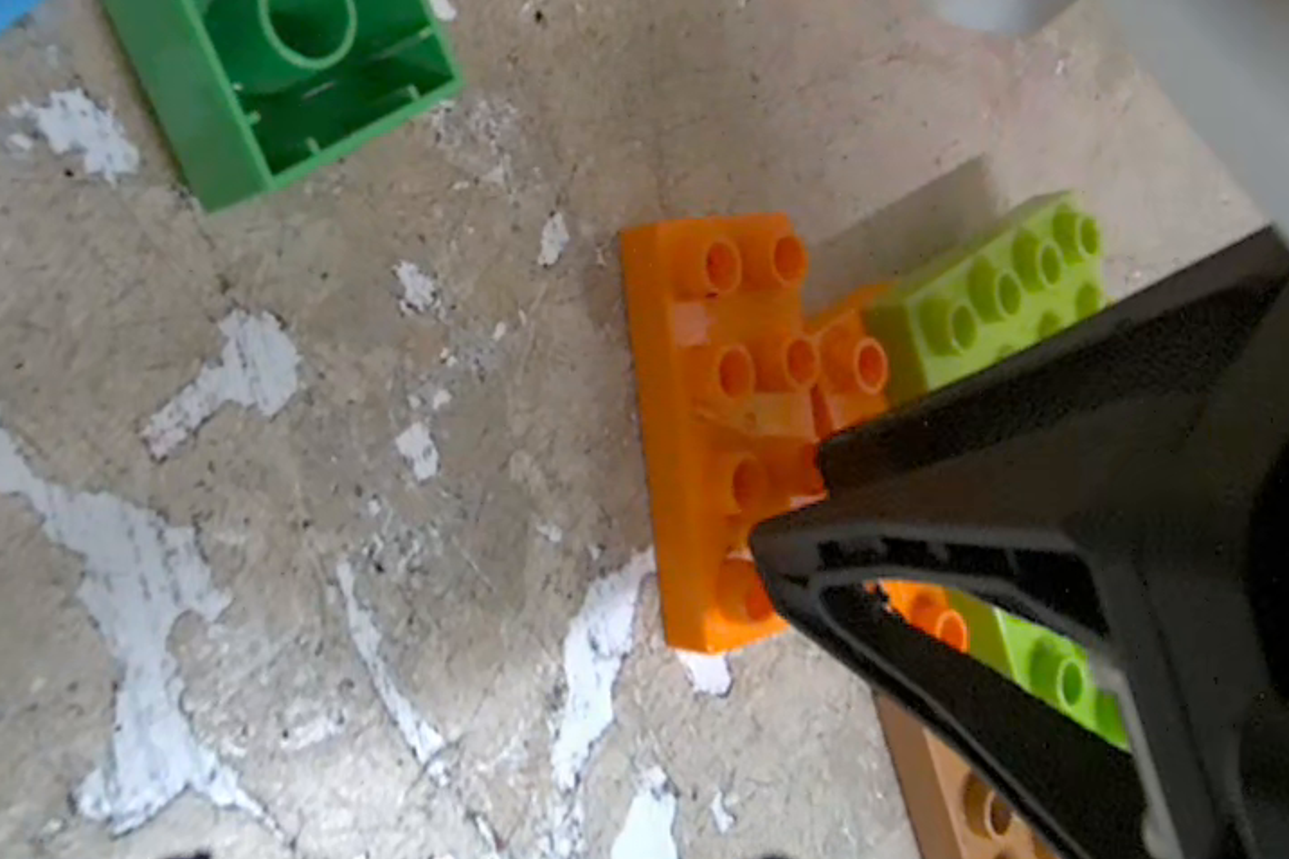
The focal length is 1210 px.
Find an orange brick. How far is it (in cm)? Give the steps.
Pixel: (712, 278)
Endpoints: (645, 443), (813, 423)
Size in pixels = sqrt((813 - 645)^2 + (443 - 423)^2) = 169 px
True size: about 2.8 cm
Depth = focal length * true size / size in pixels = 1210 * 2.8 / 169 = 20.0 cm
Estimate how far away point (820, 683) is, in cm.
21.4
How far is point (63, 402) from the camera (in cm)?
14.4
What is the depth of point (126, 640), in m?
0.145
